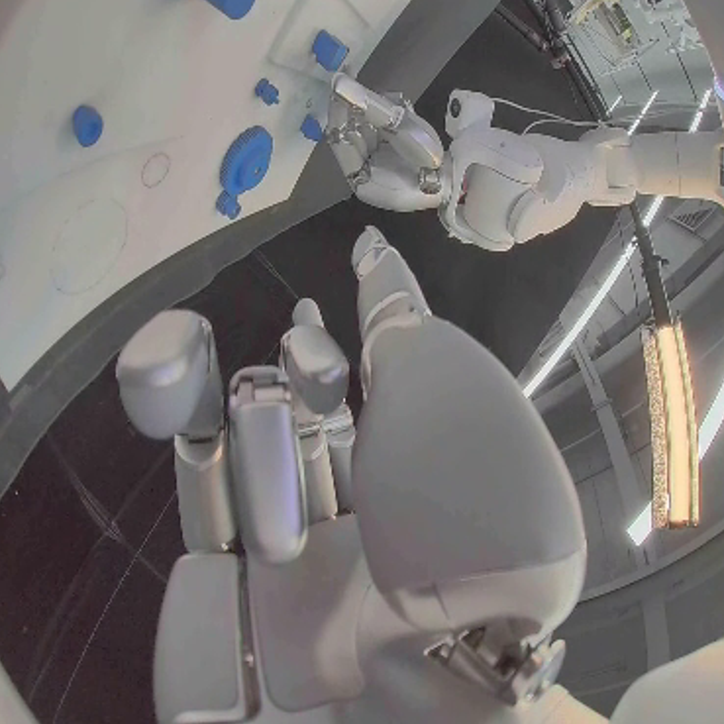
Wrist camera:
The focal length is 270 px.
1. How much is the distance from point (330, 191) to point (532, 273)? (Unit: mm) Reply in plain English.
Point (330, 191) and point (532, 273) sit about 1000 mm from each other.
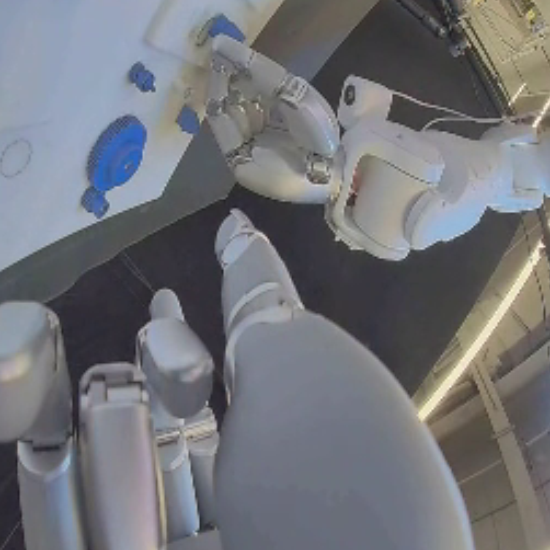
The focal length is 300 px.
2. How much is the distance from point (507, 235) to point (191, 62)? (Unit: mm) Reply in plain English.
Point (507, 235) and point (191, 62) sit about 1590 mm from each other.
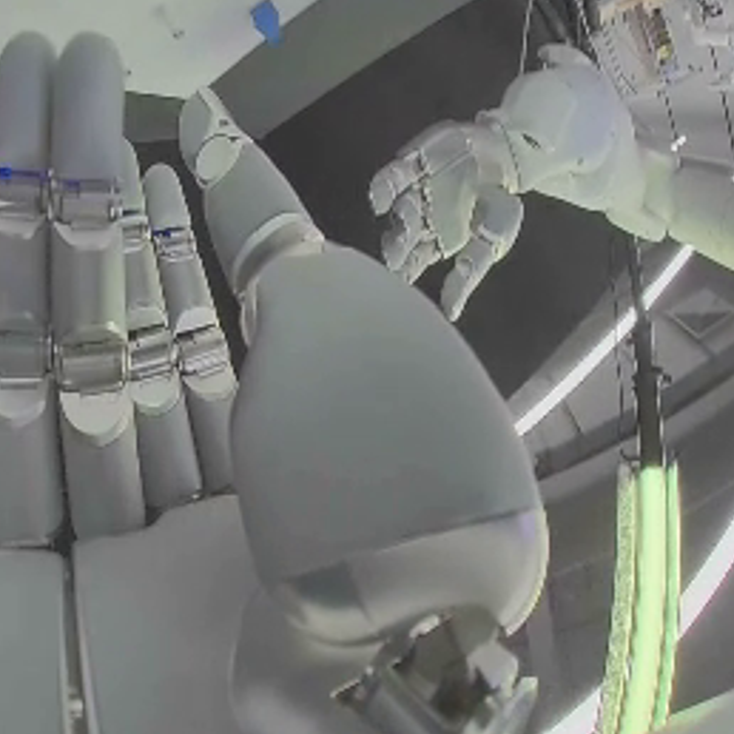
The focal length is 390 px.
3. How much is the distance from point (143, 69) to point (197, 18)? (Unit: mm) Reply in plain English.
Point (143, 69) and point (197, 18) sit about 57 mm from each other.
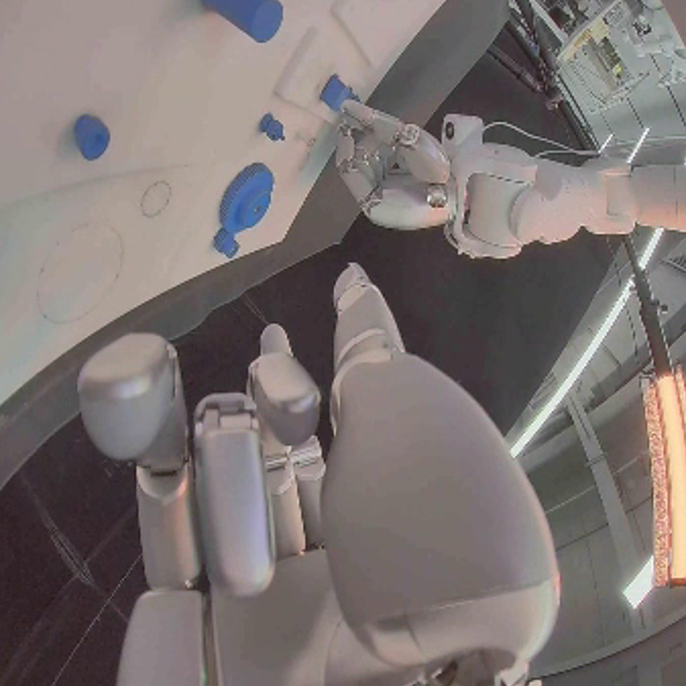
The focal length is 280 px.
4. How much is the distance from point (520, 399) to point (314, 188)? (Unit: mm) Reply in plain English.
Point (520, 399) and point (314, 188) sit about 1224 mm from each other.
